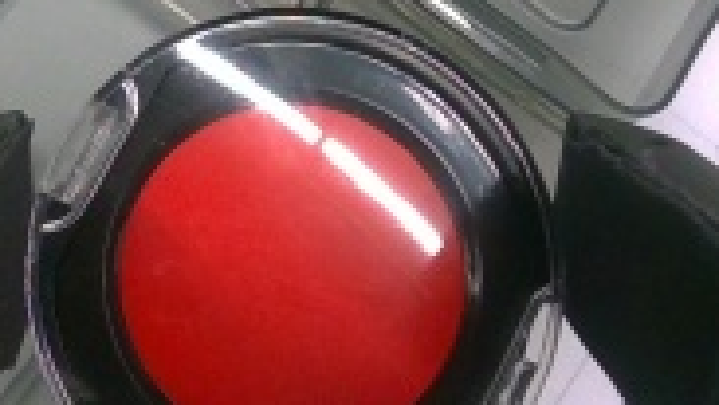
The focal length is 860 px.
[request] Need depth of the round red disc located at (288, 281) from the camera.
1. 0.197 m
2. 0.093 m
3. 0.136 m
[reply] 2
[request] Could you estimate how far the spot at pixel (182, 395) is from the camera?
1. 0.039 m
2. 0.060 m
3. 0.143 m
4. 0.093 m
[reply] 4
[request] How far is the round red disc located at (288, 281) away from the spot at pixel (438, 135)?
1. 0.038 m
2. 0.023 m
[reply] 2
[request] what is distance of the spot at pixel (438, 135) to the camera
1. 0.095 m
2. 0.152 m
[reply] 1
[request] Checking: how far is the spot at pixel (170, 202) from my camera right now?
1. 0.091 m
2. 0.033 m
3. 0.055 m
[reply] 1
[request] Work out how far the spot at pixel (241, 33) is from the camera's viewpoint.
1. 0.091 m
2. 0.062 m
3. 0.042 m
4. 0.134 m
[reply] 1
